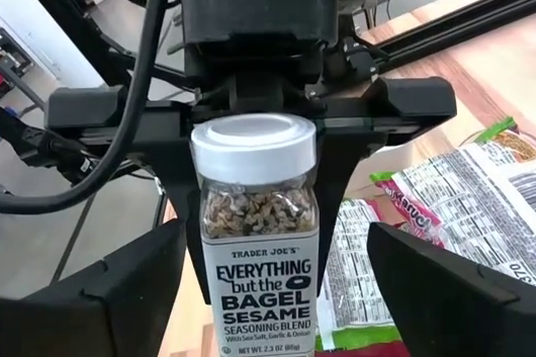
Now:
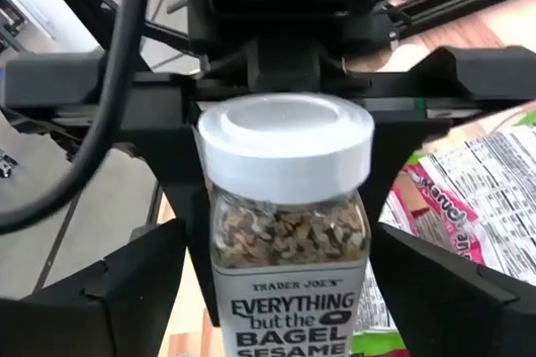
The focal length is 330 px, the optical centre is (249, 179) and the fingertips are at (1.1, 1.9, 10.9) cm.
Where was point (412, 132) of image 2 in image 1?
[358, 143]
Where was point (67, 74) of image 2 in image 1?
[94, 102]
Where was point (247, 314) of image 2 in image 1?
[229, 278]
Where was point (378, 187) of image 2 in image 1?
[334, 185]
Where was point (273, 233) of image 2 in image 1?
[245, 210]
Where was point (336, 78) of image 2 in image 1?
[299, 103]
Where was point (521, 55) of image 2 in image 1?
[437, 83]
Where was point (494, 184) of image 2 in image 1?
[452, 193]
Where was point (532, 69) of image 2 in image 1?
[446, 93]
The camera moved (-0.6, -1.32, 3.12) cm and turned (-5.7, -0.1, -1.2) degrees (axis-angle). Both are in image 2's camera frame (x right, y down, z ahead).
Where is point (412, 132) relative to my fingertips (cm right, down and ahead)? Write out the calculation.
In image 1: (358, 143)
Lens distortion: small
Corrected for the turn = (358, 143) rotated by (5.7, 0.1, 1.2) degrees = (361, 112)
Shift in x = 361 - 412 = -51 px
Pixels from centre = 361 - 249 = 112 px
Depth = (focal length × move right - pixels from centre × move ahead) / shift = (330 × (-0.6) - 112 × 3.12) / (-51) = (-198 - 349.44) / (-51) = -547.44 / (-51) = 10.7 cm
Right of the camera = (x - centre x) × depth / focal length = (412 - 249) × 10.7 / 330 = 5.3 cm
Down from the camera = (y - centre y) × depth / focal length = (132 - 179) × 10.7 / 330 = -1.5 cm
From the fingertips = (right, down, depth) - fingertips = (5.3, -1.5, 10.7) - (1.1, 1.9, 10.9) = (4.2, -3.4, -0.2) cm
Would closing now pinch that exact spot? no
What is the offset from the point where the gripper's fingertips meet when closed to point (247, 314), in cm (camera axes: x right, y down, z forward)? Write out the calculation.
In image 1: (229, 278)
Lens distortion: small
Corrected for the turn = (229, 278) rotated by (5.7, 0.1, 1.2) degrees = (228, 243)
Shift in y = 243 - 314 = -71 px
Pixels from centre = 243 - 179 = 64 px
Depth = (focal length × move down - pixels from centre × move ahead) / shift = (330 × (-1.32) - 64 × 3.12) / (-71) = (-435.6 - 199.68) / (-71) = -635.28 / (-71) = 8.9 cm
Right of the camera = (x - centre x) × depth / focal length = (247 - 249) × 8.9 / 330 = -0.1 cm
Down from the camera = (y - centre y) × depth / focal length = (314 - 179) × 8.9 / 330 = 3.6 cm
From the fingertips = (right, down, depth) - fingertips = (-0.1, 3.6, 8.9) - (1.1, 1.9, 10.9) = (-1.2, 1.7, -2.0) cm
Would closing now pinch that exact spot? maybe
